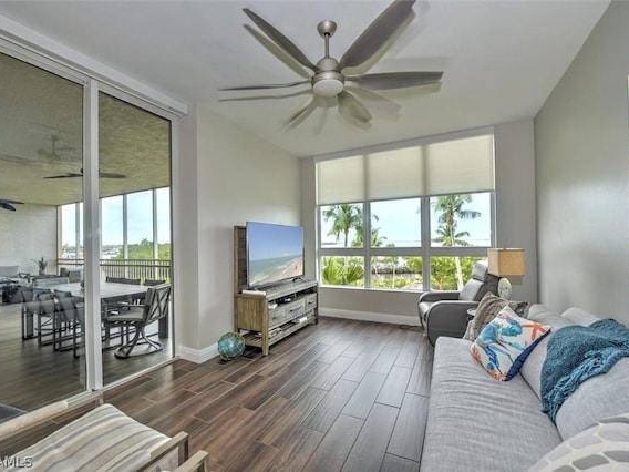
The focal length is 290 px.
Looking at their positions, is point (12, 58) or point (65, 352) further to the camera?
point (65, 352)

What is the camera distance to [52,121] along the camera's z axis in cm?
220

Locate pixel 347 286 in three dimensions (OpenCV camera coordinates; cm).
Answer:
(54, 84, 481)

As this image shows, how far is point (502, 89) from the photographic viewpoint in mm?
2926

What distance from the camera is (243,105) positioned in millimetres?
3130

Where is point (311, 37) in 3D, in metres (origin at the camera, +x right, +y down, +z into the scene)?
(-0.02, -1.46, 2.12)

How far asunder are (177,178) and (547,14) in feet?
11.2

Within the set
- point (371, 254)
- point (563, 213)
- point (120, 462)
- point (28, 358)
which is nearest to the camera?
point (120, 462)

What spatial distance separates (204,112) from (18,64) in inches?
57.8

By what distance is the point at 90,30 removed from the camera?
199cm

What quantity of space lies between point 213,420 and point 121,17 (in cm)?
284

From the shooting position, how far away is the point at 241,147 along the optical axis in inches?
147

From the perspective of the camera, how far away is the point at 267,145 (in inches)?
168

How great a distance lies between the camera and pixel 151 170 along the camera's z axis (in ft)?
10.1

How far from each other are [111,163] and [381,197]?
3.54m

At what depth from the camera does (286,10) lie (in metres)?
1.86

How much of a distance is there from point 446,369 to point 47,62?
11.9 ft

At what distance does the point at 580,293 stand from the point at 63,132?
441 centimetres

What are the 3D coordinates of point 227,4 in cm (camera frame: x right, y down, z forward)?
(-55, -145, 179)

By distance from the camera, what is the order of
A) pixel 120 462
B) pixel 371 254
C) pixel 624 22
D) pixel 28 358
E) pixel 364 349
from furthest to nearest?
pixel 371 254
pixel 364 349
pixel 28 358
pixel 624 22
pixel 120 462

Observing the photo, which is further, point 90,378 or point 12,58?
point 90,378

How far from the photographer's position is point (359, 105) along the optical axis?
2.07 meters

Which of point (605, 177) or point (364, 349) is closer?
point (605, 177)
